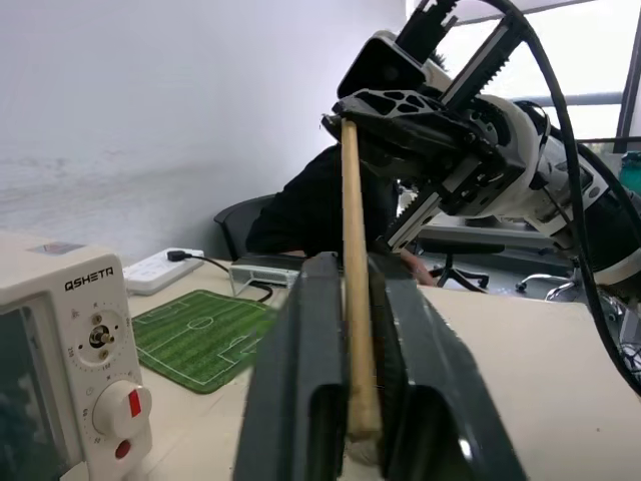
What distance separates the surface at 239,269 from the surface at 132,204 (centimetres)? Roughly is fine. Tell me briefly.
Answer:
Around 32 cm.
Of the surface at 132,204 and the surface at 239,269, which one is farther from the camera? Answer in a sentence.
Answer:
The surface at 132,204, it's more distant.
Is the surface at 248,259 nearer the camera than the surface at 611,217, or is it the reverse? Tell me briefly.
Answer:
Closer: the surface at 611,217
